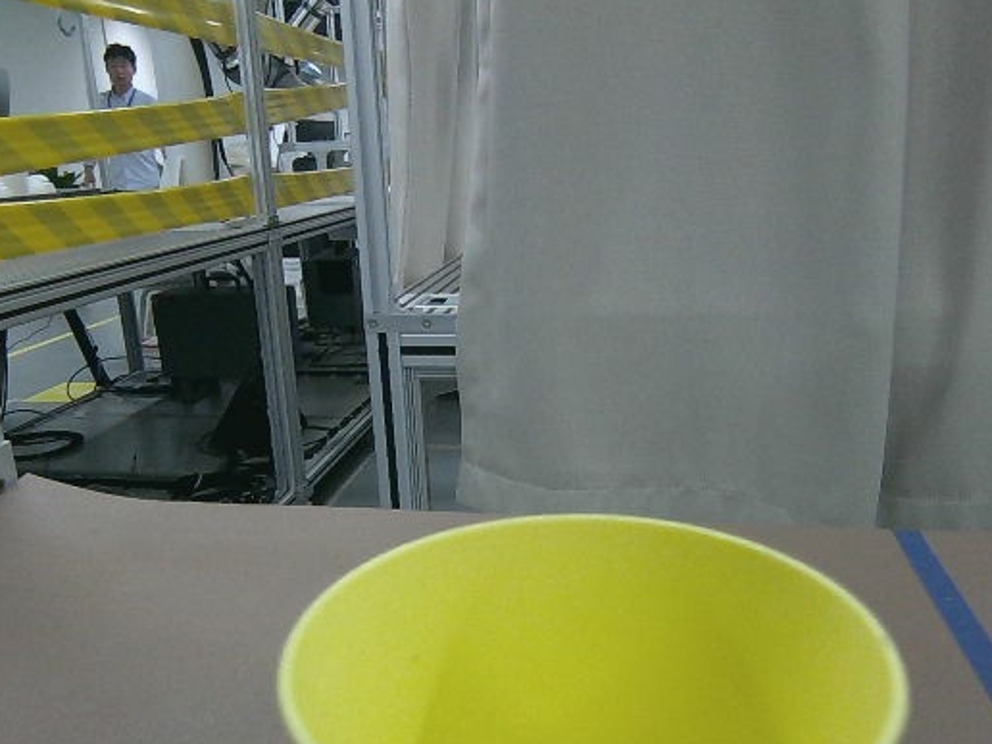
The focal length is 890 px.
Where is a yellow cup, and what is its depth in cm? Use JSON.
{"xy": [450, 691], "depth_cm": 14.5}
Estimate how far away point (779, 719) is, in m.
0.130
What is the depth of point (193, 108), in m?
1.831
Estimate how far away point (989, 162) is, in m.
0.780
